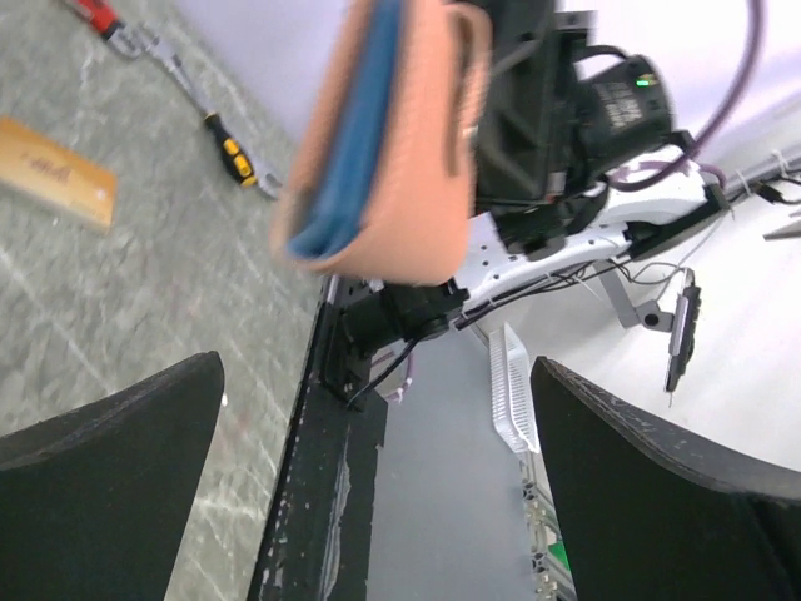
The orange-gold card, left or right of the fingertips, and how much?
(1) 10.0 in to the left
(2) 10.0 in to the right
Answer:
1
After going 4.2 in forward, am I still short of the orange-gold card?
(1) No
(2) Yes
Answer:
2
